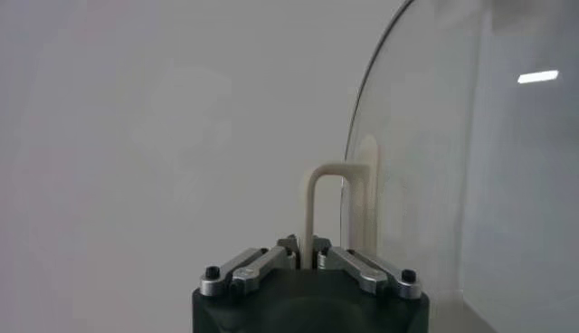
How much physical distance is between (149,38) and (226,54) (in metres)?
0.161

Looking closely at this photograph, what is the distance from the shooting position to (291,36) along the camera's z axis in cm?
57.1

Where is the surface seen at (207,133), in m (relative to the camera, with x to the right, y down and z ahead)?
(-0.165, -0.076, 0.599)

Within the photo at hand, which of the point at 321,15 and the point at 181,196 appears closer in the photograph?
the point at 321,15

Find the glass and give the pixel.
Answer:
[453, 136]

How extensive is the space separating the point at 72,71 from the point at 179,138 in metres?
0.258

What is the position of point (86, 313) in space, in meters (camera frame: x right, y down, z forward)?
(-0.446, 0.311, 0.649)

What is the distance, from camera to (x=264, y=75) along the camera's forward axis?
0.581 m

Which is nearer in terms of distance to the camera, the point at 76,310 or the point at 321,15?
the point at 321,15

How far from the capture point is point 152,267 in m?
0.633

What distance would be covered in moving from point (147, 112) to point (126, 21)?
18.6 cm

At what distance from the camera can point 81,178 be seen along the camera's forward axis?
62.3cm

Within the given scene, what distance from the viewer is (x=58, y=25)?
23.51 inches

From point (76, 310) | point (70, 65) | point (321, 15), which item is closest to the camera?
point (321, 15)

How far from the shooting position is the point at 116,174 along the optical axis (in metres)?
0.617

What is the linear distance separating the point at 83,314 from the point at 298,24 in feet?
2.497

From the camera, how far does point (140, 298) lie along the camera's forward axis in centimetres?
64.2

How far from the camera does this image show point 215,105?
1.946 feet
